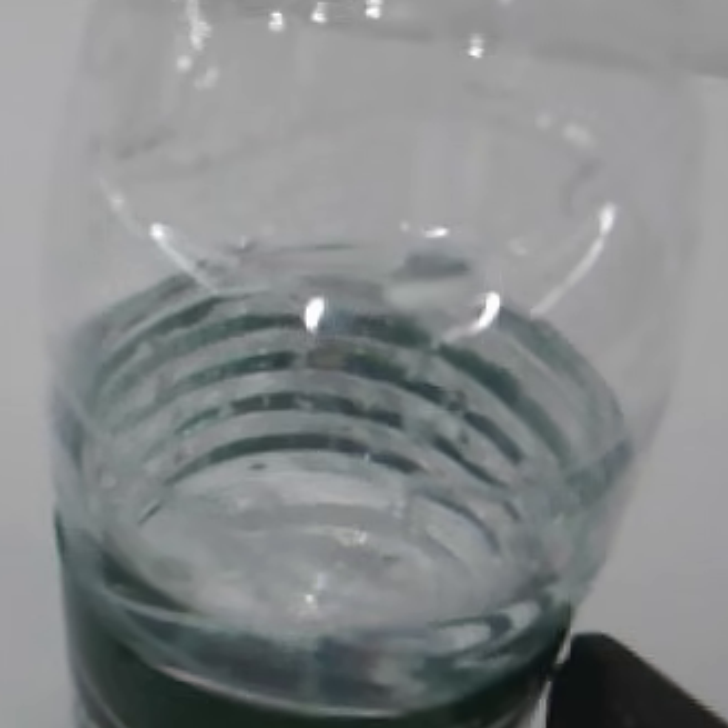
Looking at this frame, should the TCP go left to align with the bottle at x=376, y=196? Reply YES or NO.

NO

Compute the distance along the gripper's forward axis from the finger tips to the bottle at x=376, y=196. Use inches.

9.2

